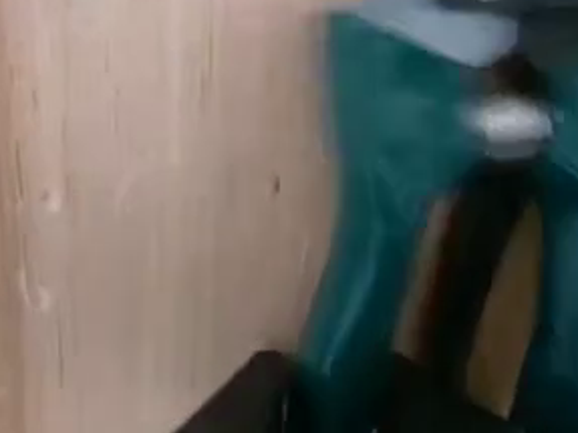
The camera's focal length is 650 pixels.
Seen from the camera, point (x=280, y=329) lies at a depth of 10 centimeters.
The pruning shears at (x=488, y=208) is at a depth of 9 centimeters.
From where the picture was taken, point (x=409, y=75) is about 8 centimeters away.
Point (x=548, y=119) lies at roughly 8 centimeters from the camera.
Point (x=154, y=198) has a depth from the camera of 10 centimeters.
